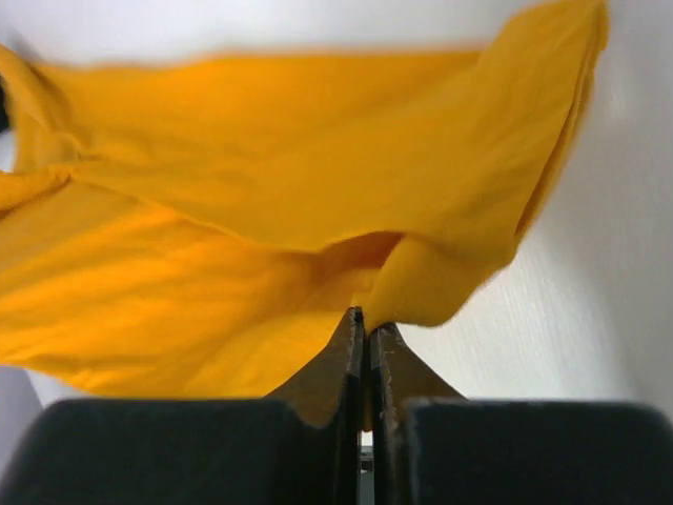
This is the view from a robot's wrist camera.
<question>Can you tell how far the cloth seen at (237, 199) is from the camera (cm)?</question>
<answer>34.6 cm</answer>
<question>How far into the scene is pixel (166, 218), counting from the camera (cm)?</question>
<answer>37.0 cm</answer>
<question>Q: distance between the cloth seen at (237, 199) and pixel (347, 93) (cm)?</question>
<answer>11.2 cm</answer>
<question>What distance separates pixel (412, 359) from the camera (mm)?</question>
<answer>94 mm</answer>
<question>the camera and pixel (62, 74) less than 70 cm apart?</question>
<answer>yes</answer>
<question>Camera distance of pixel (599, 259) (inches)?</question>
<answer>10.1 in</answer>
